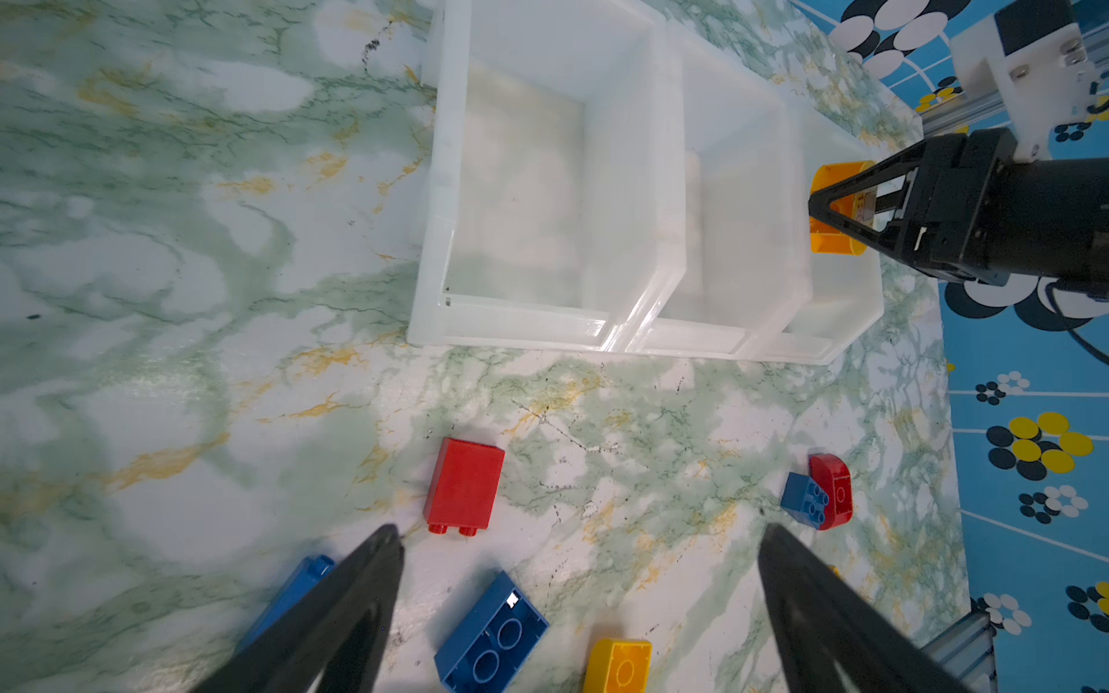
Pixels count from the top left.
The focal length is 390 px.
Q1. Set the gripper width for the red brick: how wide is it?
A1. about 1.4 in

Q2. Work out how far the red brick is from the camera's viewpoint.
A2. about 8.0 in

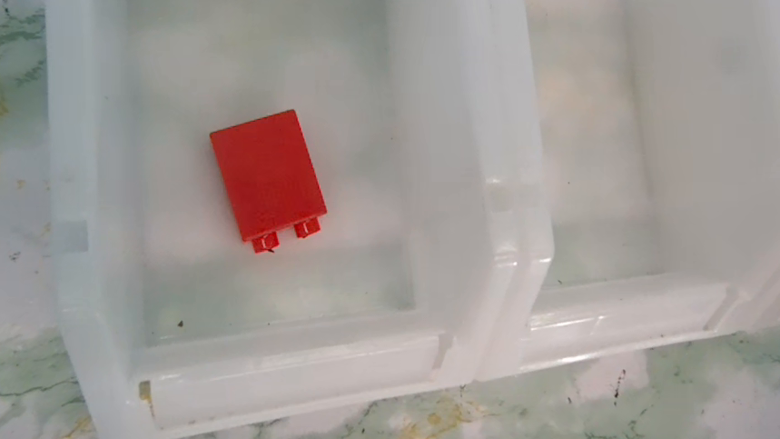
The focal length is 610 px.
Q3. Work out how far the container is from the camera's viewpoint.
A3. about 5.8 in

